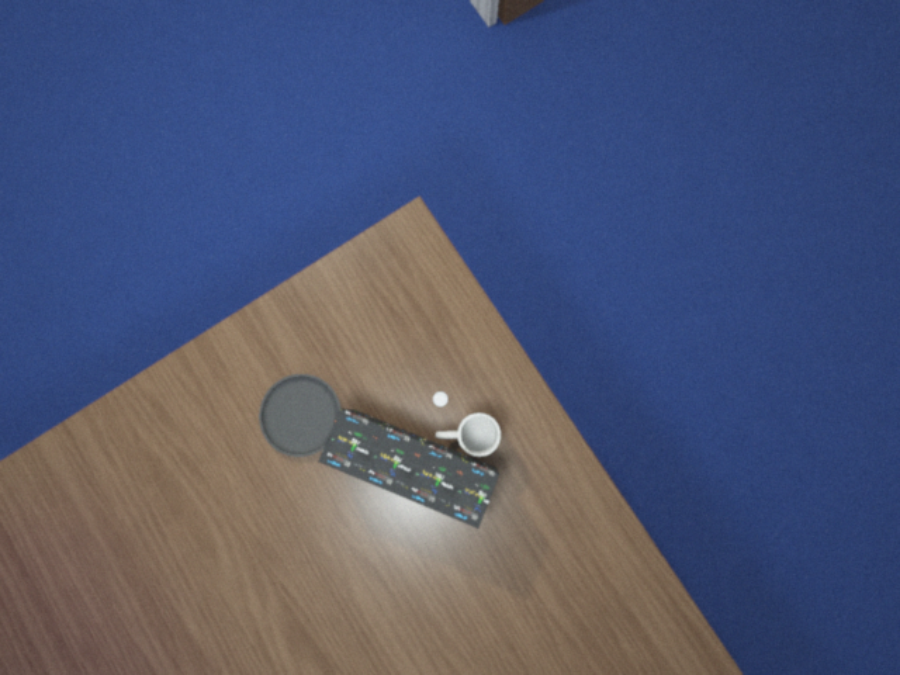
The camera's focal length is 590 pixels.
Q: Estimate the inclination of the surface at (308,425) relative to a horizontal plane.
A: ~0 deg
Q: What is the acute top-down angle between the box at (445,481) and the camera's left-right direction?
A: ~22 deg
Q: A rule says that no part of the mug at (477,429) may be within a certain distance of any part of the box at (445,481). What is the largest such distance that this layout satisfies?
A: ~8mm
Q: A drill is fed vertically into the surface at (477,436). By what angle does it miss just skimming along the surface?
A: ~90 deg
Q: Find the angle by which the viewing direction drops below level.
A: ~83 deg
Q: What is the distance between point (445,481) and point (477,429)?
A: ~148mm
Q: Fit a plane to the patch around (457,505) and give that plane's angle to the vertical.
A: ~90 deg
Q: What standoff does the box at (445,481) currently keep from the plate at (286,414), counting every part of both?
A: ~11mm
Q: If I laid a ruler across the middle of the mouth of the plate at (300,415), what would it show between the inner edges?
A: ~130mm
